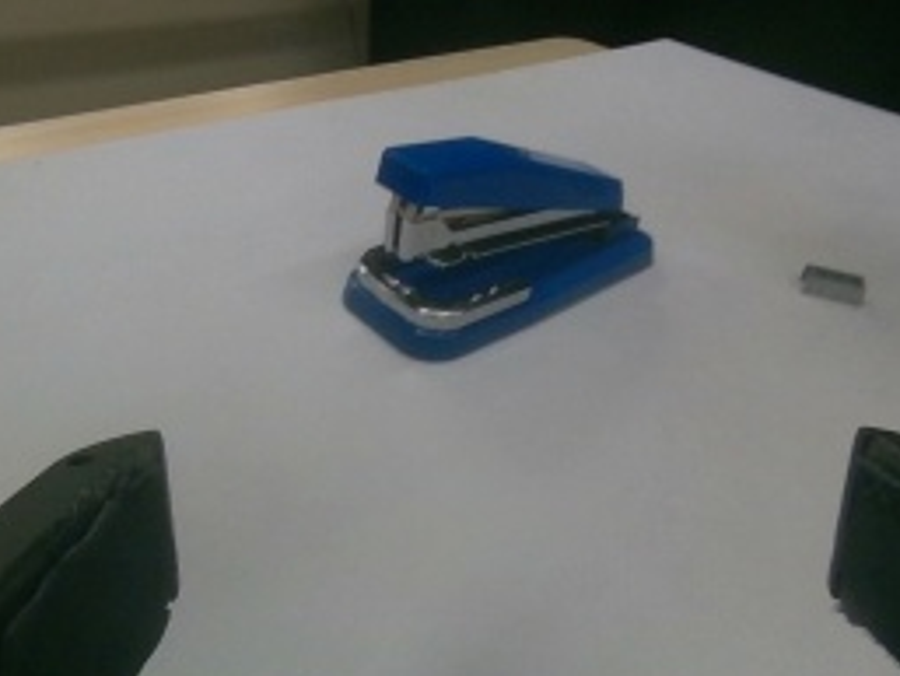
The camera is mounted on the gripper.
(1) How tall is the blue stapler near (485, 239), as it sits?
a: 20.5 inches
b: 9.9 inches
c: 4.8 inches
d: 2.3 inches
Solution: d: 2.3 inches
